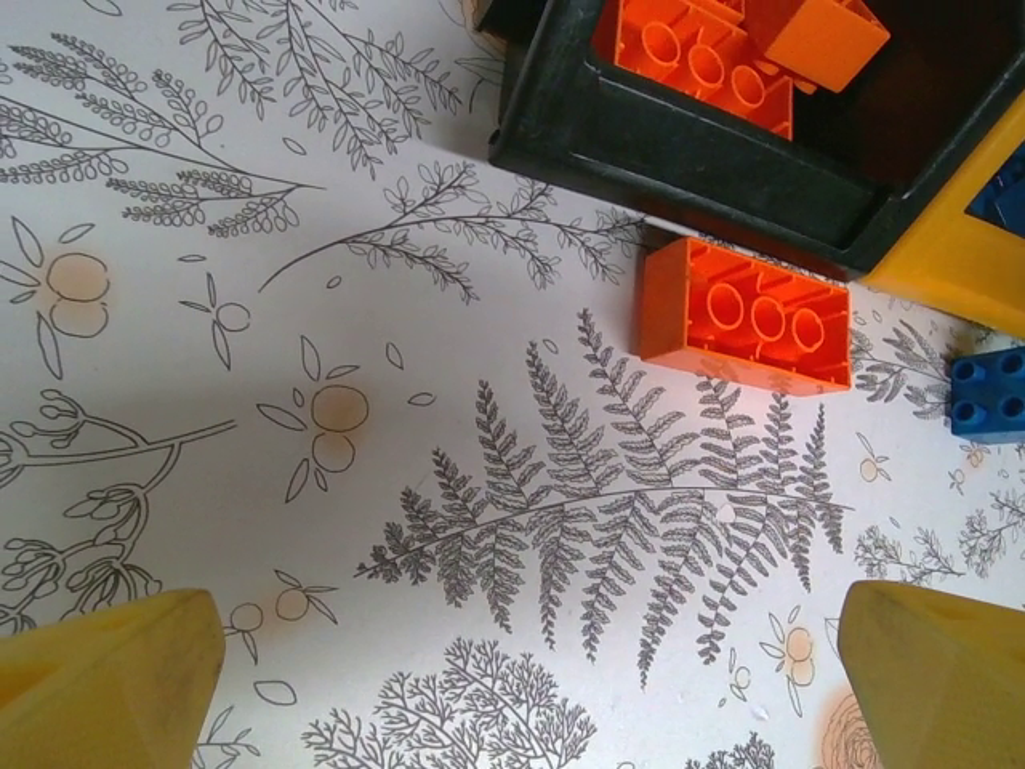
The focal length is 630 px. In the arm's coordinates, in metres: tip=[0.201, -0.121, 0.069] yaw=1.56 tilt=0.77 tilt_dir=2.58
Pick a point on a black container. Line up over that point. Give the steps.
Black container: at (824, 201)
Spot straight below the gripper: (415, 576)
Error right in the picture ≈ 0.097 m
Error up in the picture ≈ 0.094 m
Picture right, in the arm's axes = (cos(yaw), sin(yaw)) = (cos(1.56), sin(1.56)) = (0.011, 1.000)
Picture up, in the arm's axes = (-sin(yaw), cos(yaw)) = (-1.000, 0.011)
Move = error right · picture right + error up · picture up = 0.097 · (0.011, 1.000) + 0.094 · (-1.000, 0.011) = (-0.093, 0.098) m
Goal = tip + move = (0.201, -0.121) + (-0.093, 0.098) = (0.108, -0.023) m
Length of the move = √((-0.093)² + 0.098²) = 0.135 m
Lined up already (within 0.02 m)? 0.135 ≥ 0.02, so no
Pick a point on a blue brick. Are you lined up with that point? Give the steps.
Blue brick: at (987, 383)
Spot straight below the gripper: (415, 576)
Error right in the picture ≈ 0.215 m
Error up in the picture ≈ 0.058 m
Picture right, in the arm's axes = (cos(yaw), sin(yaw)) = (cos(1.56), sin(1.56)) = (0.011, 1.000)
Picture up, in the arm's axes = (-sin(yaw), cos(yaw)) = (-1.000, 0.011)
Move = error right · picture right + error up · picture up = 0.215 · (0.011, 1.000) + 0.058 · (-1.000, 0.011) = (-0.056, 0.216) m
Goal = tip + move = (0.201, -0.121) + (-0.056, 0.216) = (0.145, 0.095) m
Length of the move = √((-0.056)² + 0.216²) = 0.223 m
Lined up (within 0.02 m)? 0.223 ≥ 0.02, so no
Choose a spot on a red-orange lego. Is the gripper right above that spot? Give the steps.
Red-orange lego: at (731, 316)
Spot straight below the gripper: (415, 576)
Error right in the picture ≈ 0.082 m
Error up in the picture ≈ 0.067 m
Picture right, in the arm's axes = (cos(yaw), sin(yaw)) = (cos(1.56), sin(1.56)) = (0.011, 1.000)
Picture up, in the arm's axes = (-sin(yaw), cos(yaw)) = (-1.000, 0.011)
Move = error right · picture right + error up · picture up = 0.082 · (0.011, 1.000) + 0.067 · (-1.000, 0.011) = (-0.066, 0.083) m
Goal = tip + move = (0.201, -0.121) + (-0.066, 0.083) = (0.135, -0.038) m
Length of the move = √((-0.066)² + 0.083²) = 0.106 m
Lined up (within 0.02 m)? 0.106 ≥ 0.02, so no
